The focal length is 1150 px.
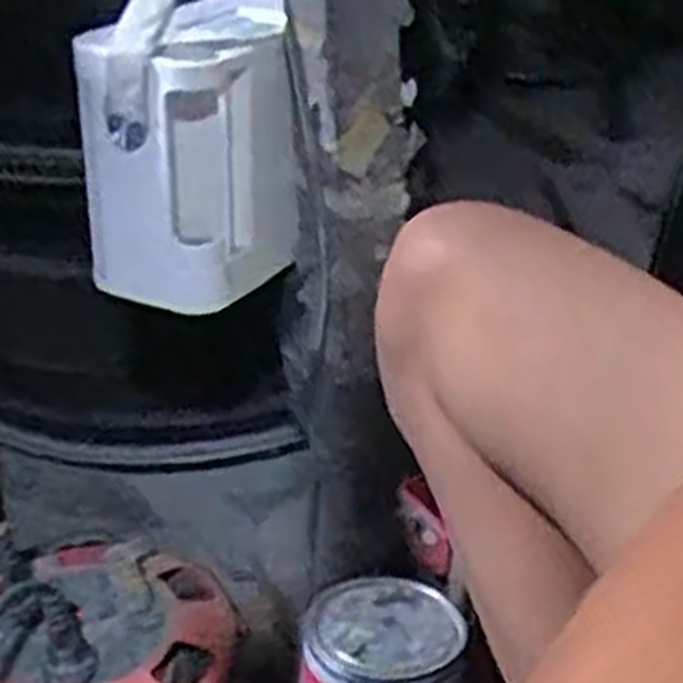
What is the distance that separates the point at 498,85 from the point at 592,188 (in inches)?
7.52

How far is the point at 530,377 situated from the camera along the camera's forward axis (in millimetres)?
534

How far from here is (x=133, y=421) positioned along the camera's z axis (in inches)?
41.33

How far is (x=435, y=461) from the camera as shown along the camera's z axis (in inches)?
22.74

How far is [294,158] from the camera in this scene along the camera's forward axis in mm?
731

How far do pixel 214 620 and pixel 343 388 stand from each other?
0.596 ft

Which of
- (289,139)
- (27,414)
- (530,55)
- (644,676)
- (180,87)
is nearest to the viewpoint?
(644,676)

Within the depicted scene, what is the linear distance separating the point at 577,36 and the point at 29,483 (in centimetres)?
84.8

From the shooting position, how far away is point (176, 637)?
766mm

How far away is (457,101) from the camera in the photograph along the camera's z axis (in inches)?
52.91

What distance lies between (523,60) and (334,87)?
2.420 feet

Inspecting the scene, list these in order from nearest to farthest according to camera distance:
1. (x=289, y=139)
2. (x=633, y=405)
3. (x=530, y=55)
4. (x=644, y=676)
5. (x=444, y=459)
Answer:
(x=644, y=676) → (x=633, y=405) → (x=444, y=459) → (x=289, y=139) → (x=530, y=55)

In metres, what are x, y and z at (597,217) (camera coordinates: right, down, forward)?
(0.330, -0.159, 1.467)

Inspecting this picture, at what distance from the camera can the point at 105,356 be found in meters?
1.037

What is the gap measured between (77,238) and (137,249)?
277mm

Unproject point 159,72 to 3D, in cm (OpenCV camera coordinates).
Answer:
(-9.9, -14.8, 65.4)

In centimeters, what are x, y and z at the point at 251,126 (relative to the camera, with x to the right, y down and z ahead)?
(-5.4, -13.0, 71.1)

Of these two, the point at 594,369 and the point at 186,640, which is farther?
the point at 186,640

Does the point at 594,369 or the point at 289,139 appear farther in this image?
the point at 289,139

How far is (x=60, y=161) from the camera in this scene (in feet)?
2.882

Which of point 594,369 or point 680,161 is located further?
point 680,161

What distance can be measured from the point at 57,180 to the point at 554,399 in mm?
508

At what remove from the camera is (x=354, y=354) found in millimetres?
785
